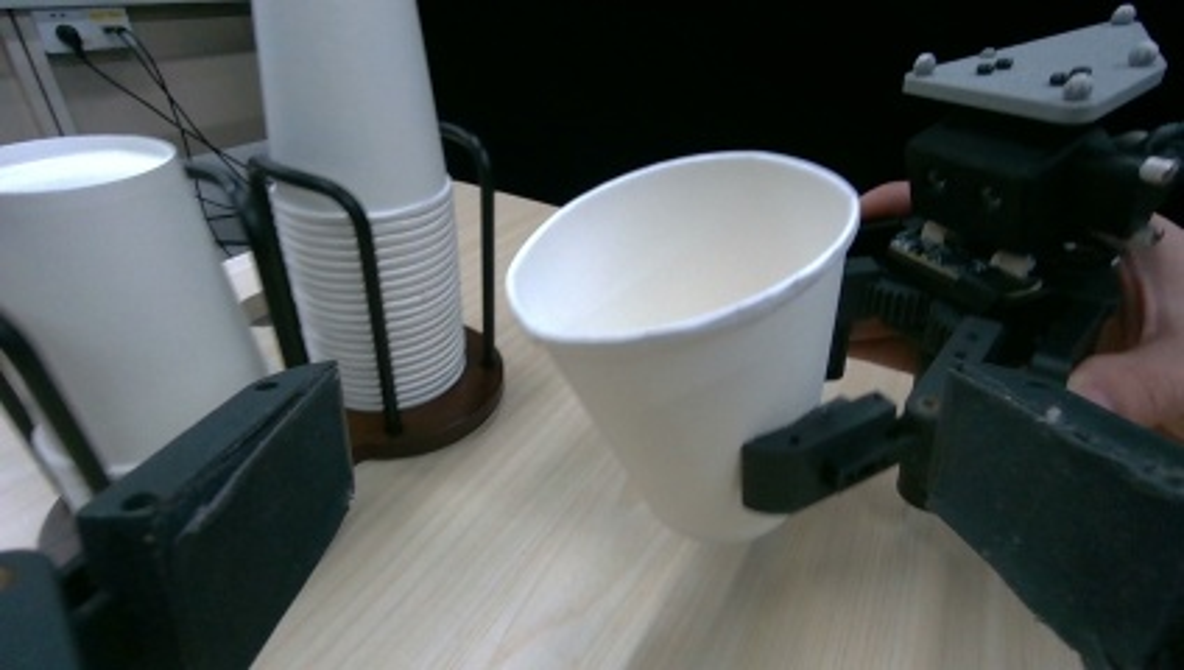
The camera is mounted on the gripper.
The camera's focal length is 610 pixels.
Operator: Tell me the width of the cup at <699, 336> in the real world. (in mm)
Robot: 80 mm.
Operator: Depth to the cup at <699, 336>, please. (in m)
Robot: 0.124 m.
